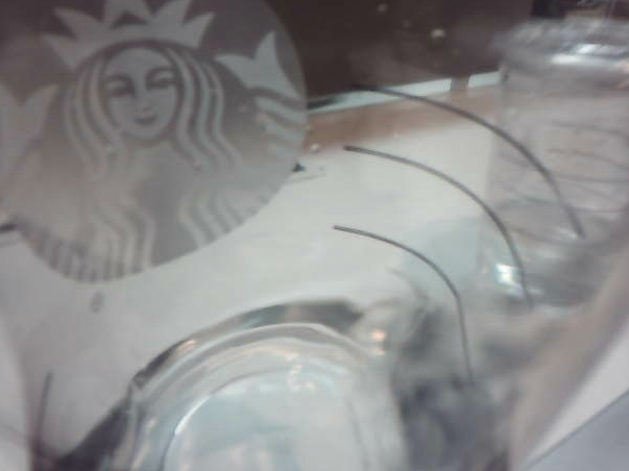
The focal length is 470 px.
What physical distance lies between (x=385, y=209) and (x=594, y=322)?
0.15 meters

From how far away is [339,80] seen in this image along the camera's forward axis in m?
0.51

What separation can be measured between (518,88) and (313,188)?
20.1 centimetres

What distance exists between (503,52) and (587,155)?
54 millimetres

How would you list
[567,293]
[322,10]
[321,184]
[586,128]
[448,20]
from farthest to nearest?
[448,20], [322,10], [321,184], [567,293], [586,128]

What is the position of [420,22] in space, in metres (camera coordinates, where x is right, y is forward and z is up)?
(0.117, 0.521, 0.235)

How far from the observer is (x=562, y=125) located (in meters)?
0.19

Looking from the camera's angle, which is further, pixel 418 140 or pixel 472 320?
pixel 418 140

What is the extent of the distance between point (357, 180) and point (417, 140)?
111 millimetres

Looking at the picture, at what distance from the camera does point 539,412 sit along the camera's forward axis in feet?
0.60

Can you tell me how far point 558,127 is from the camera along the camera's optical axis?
18.8 cm

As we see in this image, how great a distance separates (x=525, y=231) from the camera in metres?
0.22

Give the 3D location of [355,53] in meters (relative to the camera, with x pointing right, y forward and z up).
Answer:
(0.043, 0.500, 0.193)

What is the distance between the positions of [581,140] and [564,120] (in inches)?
0.40

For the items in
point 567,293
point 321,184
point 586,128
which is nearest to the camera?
point 586,128

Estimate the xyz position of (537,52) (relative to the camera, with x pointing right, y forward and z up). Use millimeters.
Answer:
(90, 190, 74)

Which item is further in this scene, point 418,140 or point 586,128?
point 418,140

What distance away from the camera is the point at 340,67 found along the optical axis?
0.50 m

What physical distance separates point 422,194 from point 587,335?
0.16 meters

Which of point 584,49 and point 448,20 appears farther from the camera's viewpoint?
point 448,20

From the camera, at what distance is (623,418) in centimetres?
16.0

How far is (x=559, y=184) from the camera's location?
0.654 ft

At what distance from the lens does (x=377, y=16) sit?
49.0cm
